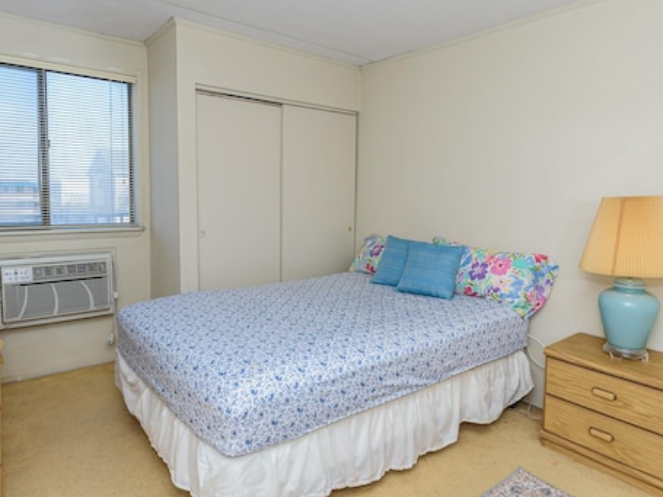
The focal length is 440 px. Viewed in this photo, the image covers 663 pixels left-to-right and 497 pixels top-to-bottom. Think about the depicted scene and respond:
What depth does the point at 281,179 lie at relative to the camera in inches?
141

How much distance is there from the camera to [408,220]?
3.54 m

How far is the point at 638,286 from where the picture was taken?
2.13m

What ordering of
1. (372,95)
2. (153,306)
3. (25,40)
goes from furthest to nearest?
(372,95) > (25,40) > (153,306)

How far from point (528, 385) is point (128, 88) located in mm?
3509

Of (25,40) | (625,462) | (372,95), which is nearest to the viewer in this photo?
(625,462)

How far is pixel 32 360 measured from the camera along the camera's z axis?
322cm

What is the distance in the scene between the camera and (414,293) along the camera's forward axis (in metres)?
2.84

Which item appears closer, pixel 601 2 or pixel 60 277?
pixel 601 2

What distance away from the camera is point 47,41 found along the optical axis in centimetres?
300

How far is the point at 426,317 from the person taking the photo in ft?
7.78

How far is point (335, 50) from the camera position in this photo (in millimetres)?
3398

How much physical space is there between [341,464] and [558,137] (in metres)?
2.15

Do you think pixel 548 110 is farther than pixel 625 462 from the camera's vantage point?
Yes

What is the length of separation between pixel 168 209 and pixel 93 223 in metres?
0.63

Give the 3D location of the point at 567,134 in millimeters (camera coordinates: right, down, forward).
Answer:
(1396, -673, 2527)

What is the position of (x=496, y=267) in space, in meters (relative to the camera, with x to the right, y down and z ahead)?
(1.04, 0.11, 2.76)

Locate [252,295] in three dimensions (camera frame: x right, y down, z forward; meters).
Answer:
(-0.48, 0.28, 2.77)

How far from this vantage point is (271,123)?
3466 mm

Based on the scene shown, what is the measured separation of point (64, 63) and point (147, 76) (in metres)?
0.54

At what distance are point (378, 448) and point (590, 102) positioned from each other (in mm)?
2162

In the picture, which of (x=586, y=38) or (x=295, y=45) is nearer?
(x=586, y=38)

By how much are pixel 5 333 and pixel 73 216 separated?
88 cm
